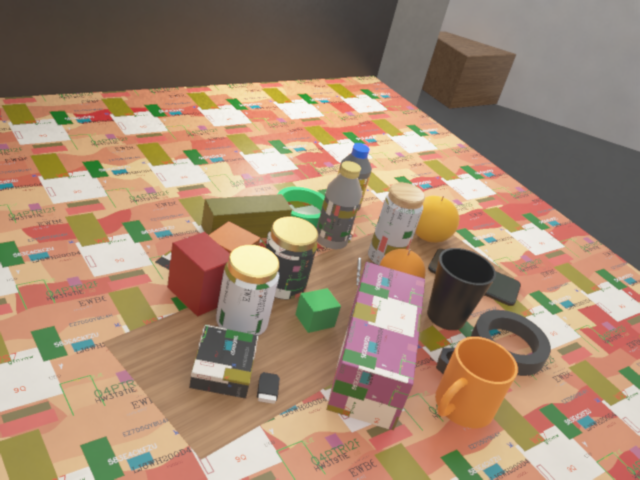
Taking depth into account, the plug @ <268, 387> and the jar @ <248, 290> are 4.8 inches apart.
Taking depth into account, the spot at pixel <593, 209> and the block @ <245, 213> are 103.3 inches apart.
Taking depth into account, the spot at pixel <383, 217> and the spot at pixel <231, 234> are 9.3 inches apart.
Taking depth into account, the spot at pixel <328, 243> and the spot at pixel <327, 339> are 8.4 inches apart.
